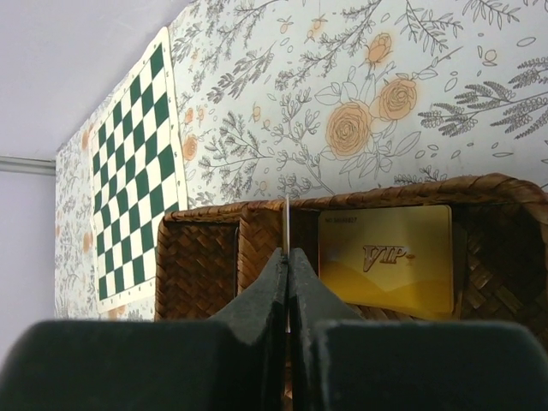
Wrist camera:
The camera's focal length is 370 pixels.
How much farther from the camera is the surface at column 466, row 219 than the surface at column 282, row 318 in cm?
11.2
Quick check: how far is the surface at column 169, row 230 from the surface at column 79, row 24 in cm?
35.5
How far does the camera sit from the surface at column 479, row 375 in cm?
3.0
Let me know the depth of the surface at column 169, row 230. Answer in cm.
29.2
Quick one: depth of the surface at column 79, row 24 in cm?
48.2
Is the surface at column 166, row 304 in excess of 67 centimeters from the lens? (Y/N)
N
